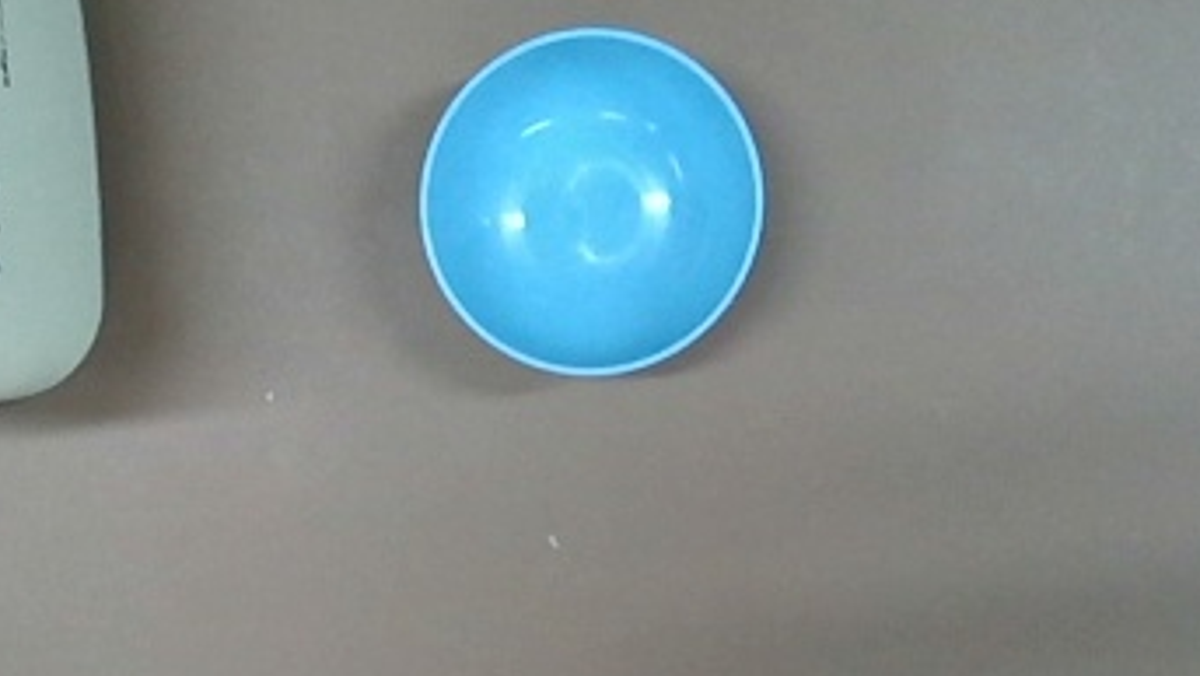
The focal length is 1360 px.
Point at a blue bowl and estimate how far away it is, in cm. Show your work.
Location: (593, 166)
Edge pixels: (591, 29), (591, 373)
Apparent size = 373 - 29 = 344 px
Actual size ≈ 13.6 cm
Depth = focal length × actual size / apparent size = 1360 × 13.6 / 344 = 53.8 cm
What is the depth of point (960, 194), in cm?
58.0
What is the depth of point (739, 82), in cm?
57.8
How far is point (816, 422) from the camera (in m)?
0.59
